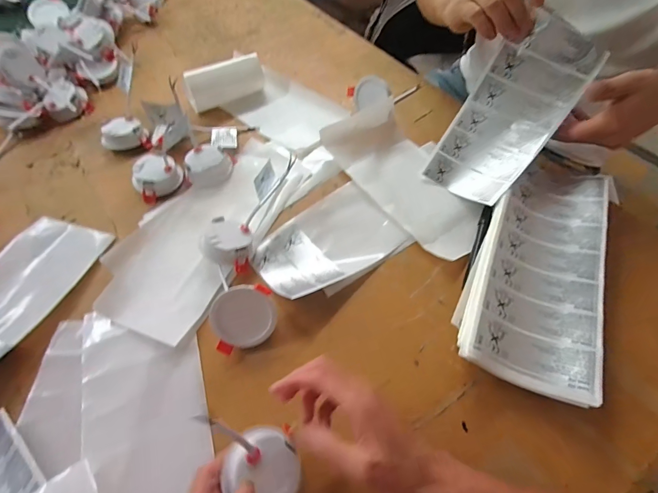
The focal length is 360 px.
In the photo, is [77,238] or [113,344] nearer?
[113,344]

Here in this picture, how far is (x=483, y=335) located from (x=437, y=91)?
466 mm

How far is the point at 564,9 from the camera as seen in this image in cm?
59.3

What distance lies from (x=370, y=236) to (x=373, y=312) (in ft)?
0.364

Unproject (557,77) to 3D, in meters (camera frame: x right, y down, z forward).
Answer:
(0.310, -0.229, 0.485)

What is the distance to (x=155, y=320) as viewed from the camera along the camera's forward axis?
43.2 cm

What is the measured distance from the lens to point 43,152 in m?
0.597

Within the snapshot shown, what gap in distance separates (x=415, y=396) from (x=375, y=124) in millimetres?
399

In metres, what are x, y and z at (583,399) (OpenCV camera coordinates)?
(0.243, 0.146, 0.342)

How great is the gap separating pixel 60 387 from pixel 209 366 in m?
0.166

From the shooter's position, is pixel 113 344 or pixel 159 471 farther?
pixel 113 344

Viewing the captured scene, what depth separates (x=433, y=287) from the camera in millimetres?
452

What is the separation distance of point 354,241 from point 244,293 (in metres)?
0.171

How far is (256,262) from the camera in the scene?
48.2 cm

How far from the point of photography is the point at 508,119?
1.670ft

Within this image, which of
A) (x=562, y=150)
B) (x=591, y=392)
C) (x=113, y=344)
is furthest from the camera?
(x=562, y=150)

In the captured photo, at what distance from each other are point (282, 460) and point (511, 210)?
394 mm

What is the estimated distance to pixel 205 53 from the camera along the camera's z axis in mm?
754

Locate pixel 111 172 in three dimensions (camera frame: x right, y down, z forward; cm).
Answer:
(-35.0, -11.9, 57.6)

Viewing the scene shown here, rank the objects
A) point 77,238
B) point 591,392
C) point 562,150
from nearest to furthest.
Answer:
1. point 591,392
2. point 77,238
3. point 562,150

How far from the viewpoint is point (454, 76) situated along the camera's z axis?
0.807m

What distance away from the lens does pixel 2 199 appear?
54.6cm

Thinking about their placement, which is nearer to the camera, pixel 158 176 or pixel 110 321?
pixel 110 321
